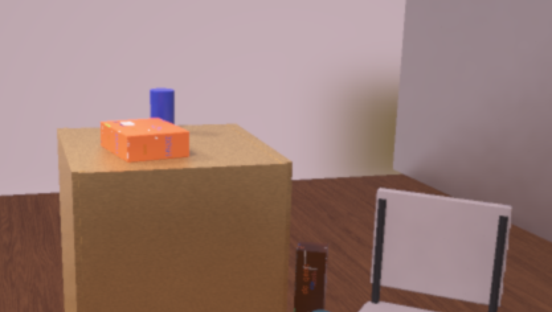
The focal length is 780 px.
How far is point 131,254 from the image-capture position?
81.7cm

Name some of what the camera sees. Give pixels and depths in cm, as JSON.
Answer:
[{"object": "box", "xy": [307, 291], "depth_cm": 115.4}, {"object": "cylinder", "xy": [162, 105], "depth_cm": 97.7}]

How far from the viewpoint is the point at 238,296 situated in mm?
868

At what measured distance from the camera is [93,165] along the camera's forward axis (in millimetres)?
811

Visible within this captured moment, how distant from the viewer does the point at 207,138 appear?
38.11 inches

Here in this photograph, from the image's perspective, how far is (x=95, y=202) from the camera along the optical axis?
793 millimetres
